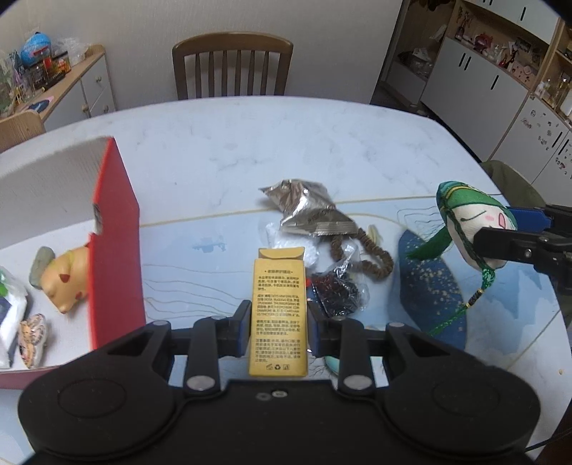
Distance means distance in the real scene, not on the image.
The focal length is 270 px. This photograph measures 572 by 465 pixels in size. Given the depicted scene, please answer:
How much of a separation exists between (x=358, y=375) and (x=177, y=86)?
1087 mm

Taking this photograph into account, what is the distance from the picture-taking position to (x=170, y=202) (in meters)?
0.307

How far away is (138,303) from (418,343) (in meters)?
0.227

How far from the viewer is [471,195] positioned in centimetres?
14.5

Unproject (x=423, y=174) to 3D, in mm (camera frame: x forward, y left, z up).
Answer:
(412, -251, 124)

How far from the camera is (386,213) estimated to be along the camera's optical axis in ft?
1.121

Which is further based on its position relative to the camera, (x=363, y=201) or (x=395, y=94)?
(x=395, y=94)

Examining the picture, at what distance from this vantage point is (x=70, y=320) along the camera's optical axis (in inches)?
8.05

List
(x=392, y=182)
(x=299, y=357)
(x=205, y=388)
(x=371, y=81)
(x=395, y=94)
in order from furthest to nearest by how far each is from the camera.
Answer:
(x=395, y=94) > (x=371, y=81) > (x=392, y=182) > (x=299, y=357) > (x=205, y=388)

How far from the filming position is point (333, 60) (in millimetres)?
1009

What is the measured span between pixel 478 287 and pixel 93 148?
49.5 cm

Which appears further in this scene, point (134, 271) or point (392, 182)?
point (392, 182)

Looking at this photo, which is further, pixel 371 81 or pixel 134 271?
pixel 371 81

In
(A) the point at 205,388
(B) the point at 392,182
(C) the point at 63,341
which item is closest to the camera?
(A) the point at 205,388

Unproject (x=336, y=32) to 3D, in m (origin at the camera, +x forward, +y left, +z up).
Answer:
(0.881, -0.246, 0.936)

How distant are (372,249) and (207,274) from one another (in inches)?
7.16

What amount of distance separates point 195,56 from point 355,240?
0.944 m

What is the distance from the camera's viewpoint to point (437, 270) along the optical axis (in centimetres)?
30.0

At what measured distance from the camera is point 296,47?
3.030 ft

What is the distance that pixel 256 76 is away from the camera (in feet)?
3.046

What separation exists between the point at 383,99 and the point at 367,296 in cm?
275.3

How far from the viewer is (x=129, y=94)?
888mm

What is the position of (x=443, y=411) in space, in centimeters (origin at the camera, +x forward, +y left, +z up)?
(4.3, -3.7, -3.8)
